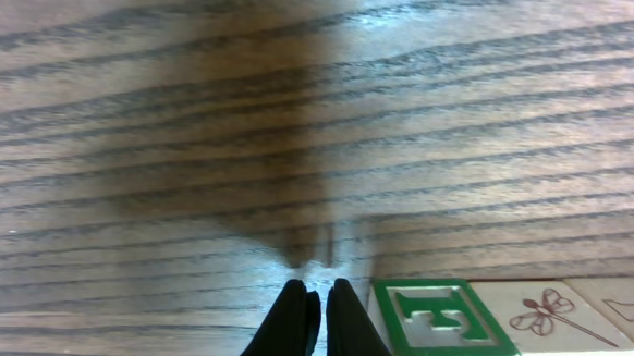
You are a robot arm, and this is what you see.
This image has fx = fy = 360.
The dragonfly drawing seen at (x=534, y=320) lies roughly 2.4 in from the fingertips.
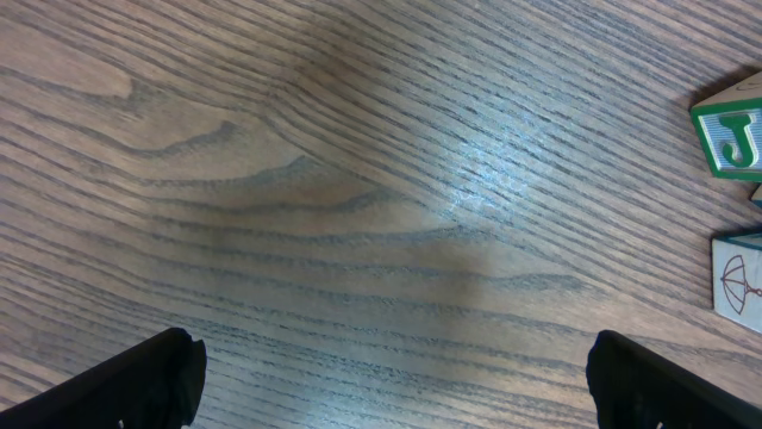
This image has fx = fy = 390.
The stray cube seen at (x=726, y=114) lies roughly 5.4 in from the fingertips.
